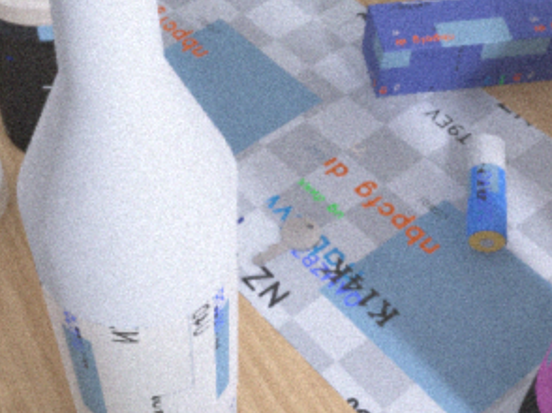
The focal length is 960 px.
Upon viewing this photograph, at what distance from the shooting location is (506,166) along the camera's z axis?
581 mm

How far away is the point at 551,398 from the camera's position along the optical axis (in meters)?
0.425

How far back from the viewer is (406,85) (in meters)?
0.608

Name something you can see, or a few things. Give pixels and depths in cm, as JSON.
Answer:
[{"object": "box", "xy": [537, 34], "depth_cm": 59.5}]

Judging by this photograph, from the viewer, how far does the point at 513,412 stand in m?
0.482

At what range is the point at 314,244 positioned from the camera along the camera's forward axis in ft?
1.761

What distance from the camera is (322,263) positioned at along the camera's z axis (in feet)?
1.746

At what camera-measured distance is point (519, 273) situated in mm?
533

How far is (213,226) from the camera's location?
311mm
